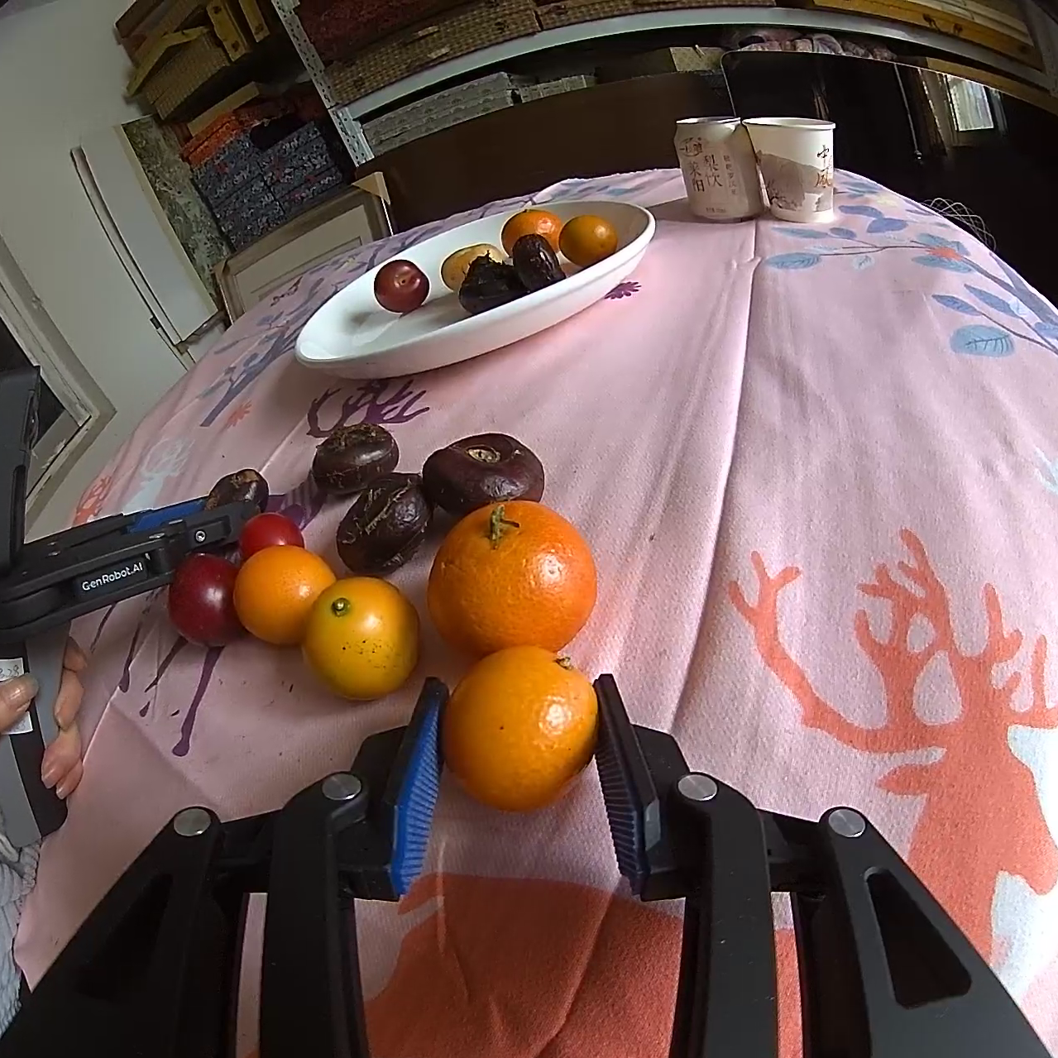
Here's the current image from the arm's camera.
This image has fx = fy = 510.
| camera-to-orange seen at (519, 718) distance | 10 cm. |
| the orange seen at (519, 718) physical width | 3 cm. |
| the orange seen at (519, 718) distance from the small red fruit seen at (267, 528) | 15 cm. |
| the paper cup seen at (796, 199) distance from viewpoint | 26 cm. |
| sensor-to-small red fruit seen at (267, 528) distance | 19 cm. |
